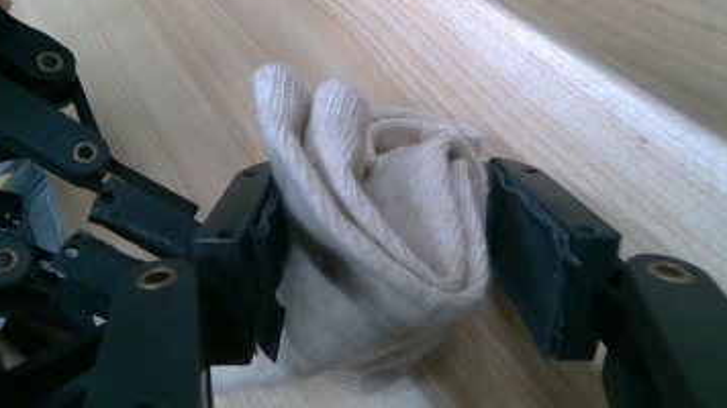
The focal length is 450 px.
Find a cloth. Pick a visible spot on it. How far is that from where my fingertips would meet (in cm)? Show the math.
Where the fingertips would meet: at (383, 188), depth ≈ 11.2 cm
Cloth: at (380, 176), depth ≈ 8.4 cm
Ahead = object depth - fingertip depth = 8.4 - 11.2 = -2.8 cm
Right of the fingertips ≈ -0.3 cm
Down from the fingertips ≈ -0.4 cm
Total distance = √(ahead² + right² + down²) = √((-2.8)² + (-0.3)² + (-0.4)²) = 2.8 cm
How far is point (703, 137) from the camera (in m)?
0.095
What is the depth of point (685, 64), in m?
0.101
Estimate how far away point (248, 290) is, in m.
0.067
